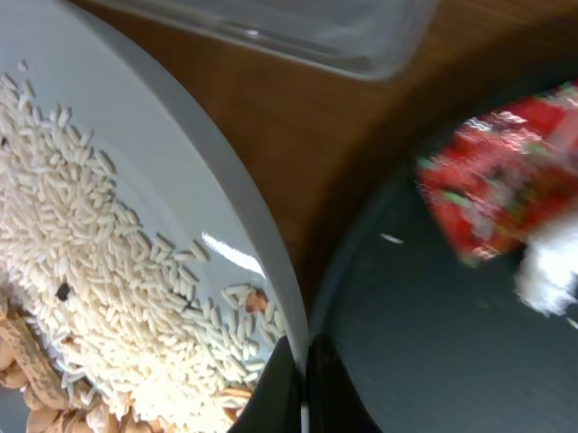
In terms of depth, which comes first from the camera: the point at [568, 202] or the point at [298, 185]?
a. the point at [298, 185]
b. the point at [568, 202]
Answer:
b
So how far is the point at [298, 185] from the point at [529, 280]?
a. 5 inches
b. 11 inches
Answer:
a
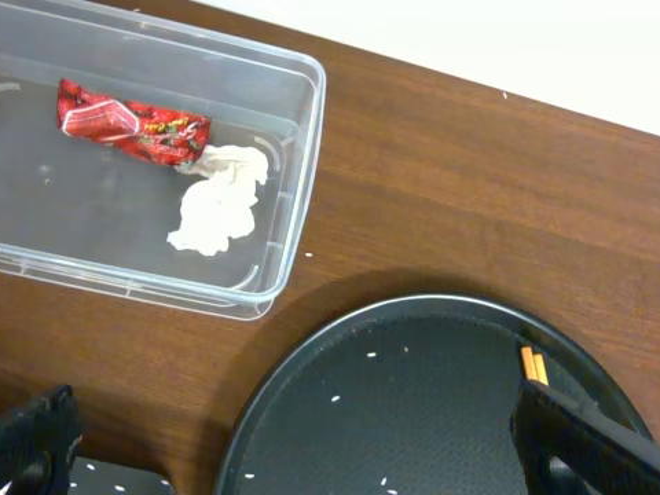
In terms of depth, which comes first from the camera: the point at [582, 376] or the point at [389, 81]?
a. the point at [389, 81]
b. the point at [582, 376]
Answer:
b
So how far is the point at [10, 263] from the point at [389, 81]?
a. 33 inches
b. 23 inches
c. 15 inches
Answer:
c
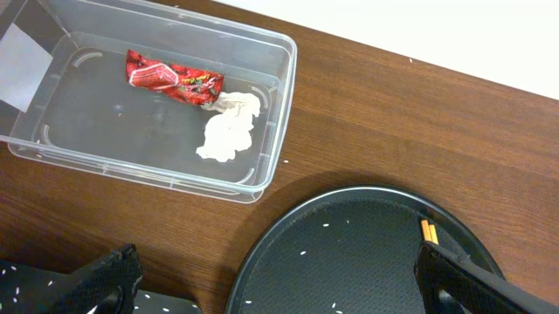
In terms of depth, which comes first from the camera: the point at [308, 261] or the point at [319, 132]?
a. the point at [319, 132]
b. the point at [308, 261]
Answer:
b
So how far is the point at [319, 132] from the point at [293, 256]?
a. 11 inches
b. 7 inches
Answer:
b
